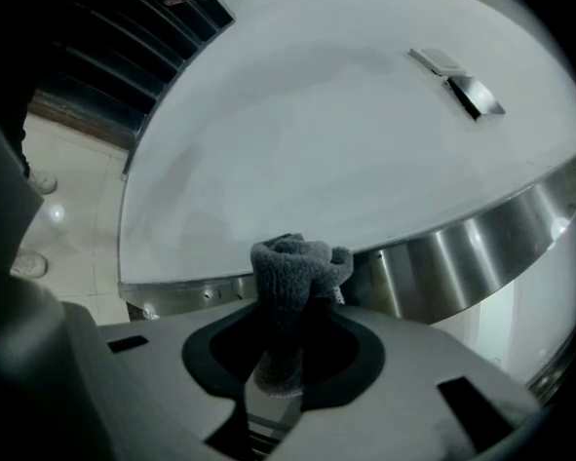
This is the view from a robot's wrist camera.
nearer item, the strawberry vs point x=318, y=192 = no strawberry in view
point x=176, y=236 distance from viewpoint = 27.7 centimeters
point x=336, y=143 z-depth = 15.6 centimeters
